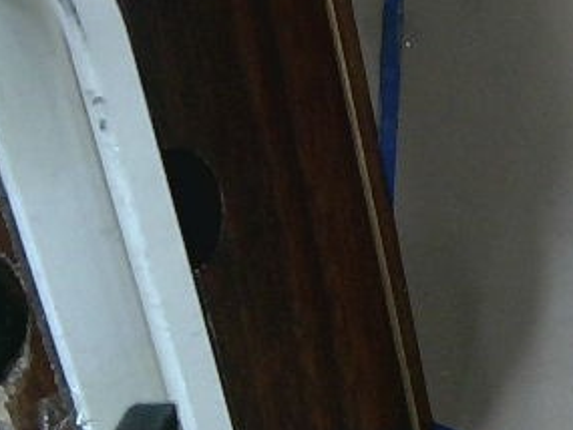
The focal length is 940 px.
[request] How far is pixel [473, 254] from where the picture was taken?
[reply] 0.371 m
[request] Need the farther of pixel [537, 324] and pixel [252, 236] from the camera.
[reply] pixel [537, 324]
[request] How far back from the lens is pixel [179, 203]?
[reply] 0.291 m
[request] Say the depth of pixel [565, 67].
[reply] 0.320 m
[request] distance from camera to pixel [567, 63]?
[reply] 0.319 m
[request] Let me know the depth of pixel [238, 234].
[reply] 0.312 m
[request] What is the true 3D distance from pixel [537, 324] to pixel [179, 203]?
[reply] 0.158 m
